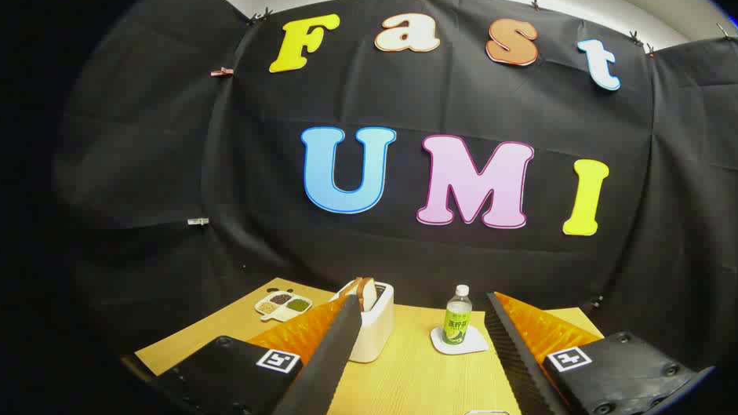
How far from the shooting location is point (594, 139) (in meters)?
0.59

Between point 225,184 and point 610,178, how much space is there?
1550 millimetres

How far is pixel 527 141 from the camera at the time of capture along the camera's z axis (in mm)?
670

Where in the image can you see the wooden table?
(405, 388)

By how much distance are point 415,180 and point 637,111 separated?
3.162 ft

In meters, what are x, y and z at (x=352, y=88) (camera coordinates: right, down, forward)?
(-0.076, -0.462, 0.796)

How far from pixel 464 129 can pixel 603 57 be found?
735 mm

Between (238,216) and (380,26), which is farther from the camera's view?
(238,216)

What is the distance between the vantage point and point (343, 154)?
841mm

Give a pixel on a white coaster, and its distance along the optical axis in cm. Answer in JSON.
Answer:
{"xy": [474, 344], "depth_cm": 54.3}

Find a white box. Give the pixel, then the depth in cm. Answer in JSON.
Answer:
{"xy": [374, 326], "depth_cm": 49.7}

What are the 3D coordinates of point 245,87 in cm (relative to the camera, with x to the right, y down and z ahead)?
(-57.8, -57.5, 92.4)

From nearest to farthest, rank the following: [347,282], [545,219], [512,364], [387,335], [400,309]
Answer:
[512,364]
[387,335]
[545,219]
[400,309]
[347,282]

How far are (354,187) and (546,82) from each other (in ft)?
2.57

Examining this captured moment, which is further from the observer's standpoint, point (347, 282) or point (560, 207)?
point (347, 282)

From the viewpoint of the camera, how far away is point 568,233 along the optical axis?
26.75 inches

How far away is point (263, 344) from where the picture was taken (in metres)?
0.09

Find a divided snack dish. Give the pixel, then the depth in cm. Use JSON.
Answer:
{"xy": [283, 305], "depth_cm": 75.8}

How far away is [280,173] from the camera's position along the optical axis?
92.9 centimetres

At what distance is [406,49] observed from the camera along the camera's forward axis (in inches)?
28.43

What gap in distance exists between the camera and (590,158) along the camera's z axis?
61.1 cm
